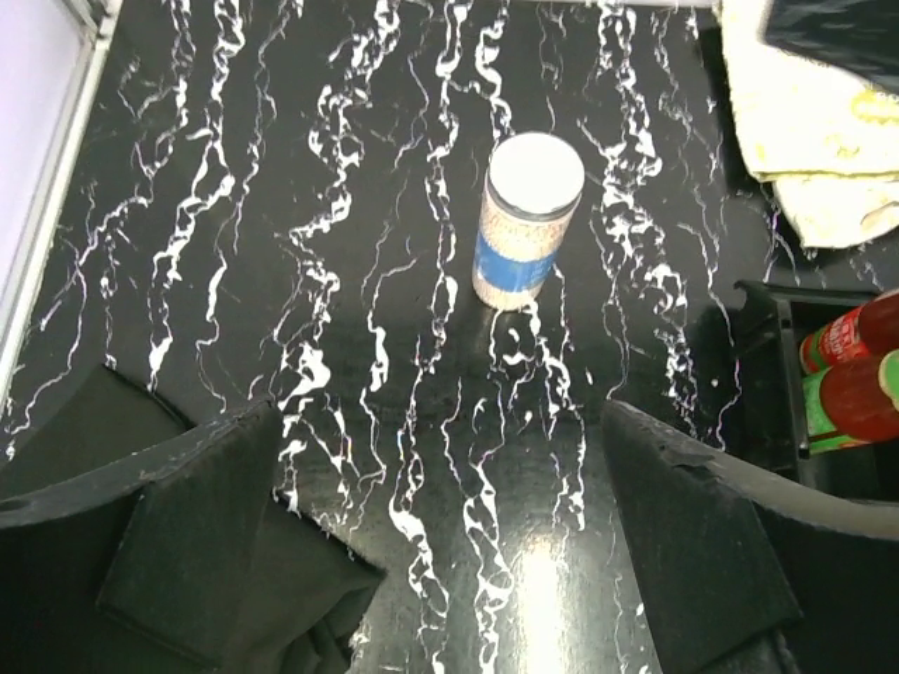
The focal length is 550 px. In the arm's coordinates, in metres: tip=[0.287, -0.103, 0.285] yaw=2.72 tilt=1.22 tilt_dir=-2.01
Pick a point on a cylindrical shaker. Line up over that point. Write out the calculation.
Cylindrical shaker: at (535, 174)
Where the gripper would land: (436, 495)
Gap right in the picture ≈ 0.055 m
Gap up in the picture ≈ 0.170 m
Picture right, in the arm's axes = (cos(yaw), sin(yaw)) = (cos(2.72), sin(2.72)) = (-0.912, 0.409)
Picture up, in the arm's axes = (-sin(yaw), cos(yaw)) = (-0.409, -0.912)
Move = gap right × picture right + gap up × picture up = 0.055 × (-0.912, 0.409) + 0.170 × (-0.409, -0.912) = (-0.120, -0.133) m
New position = tip + move = (0.287, -0.103) + (-0.120, -0.133) = (0.167, -0.236) m
Distance to move = √((-0.120)² + (-0.133)²) = 0.179 m
Lined up already (within 0.02 m)? 0.179 ≥ 0.02, so no
